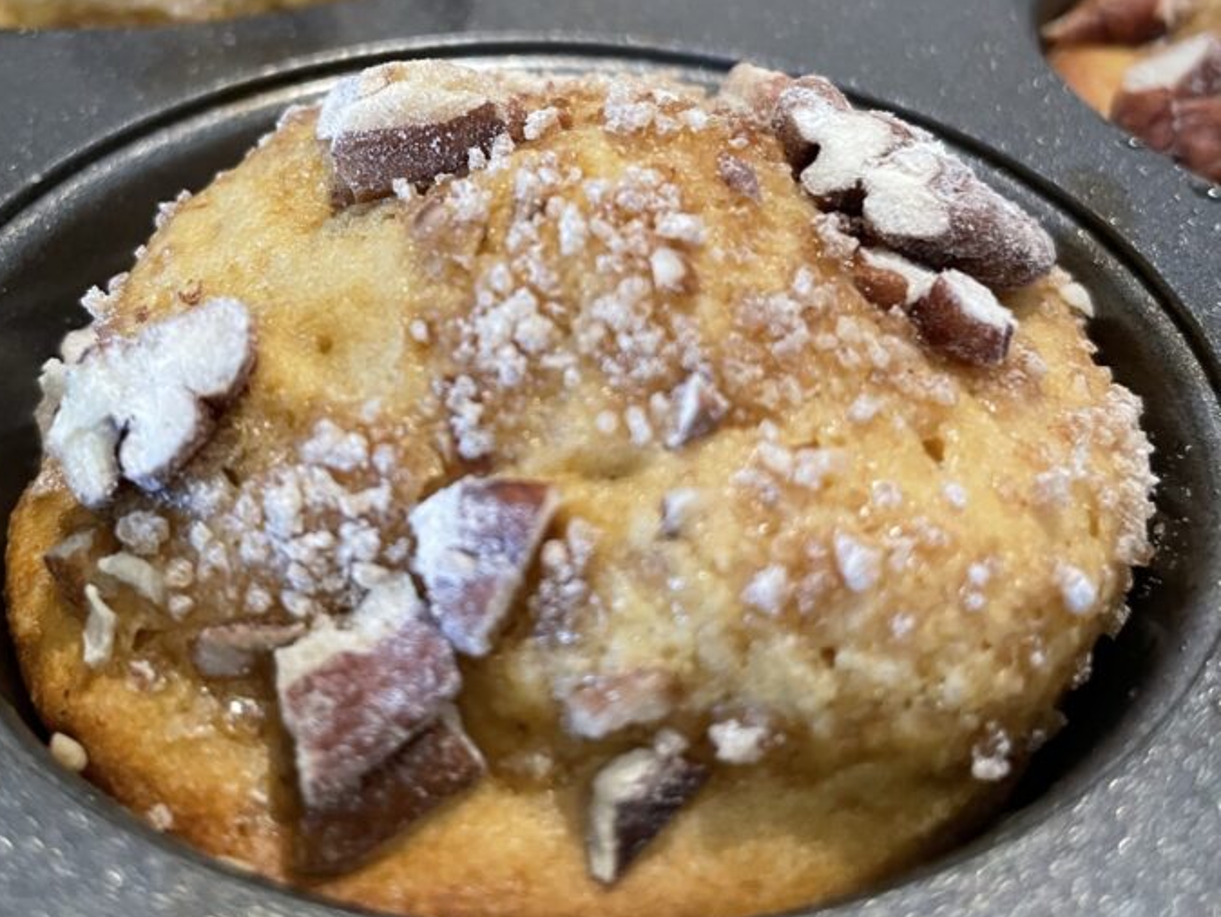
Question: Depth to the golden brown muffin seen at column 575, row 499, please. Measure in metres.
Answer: 0.143 m

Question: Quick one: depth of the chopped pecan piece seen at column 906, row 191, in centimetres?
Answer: 15.4 cm

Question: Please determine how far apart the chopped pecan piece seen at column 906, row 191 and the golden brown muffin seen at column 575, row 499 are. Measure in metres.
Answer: 0.029 m

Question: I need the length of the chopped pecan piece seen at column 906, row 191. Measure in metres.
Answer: 0.019 m

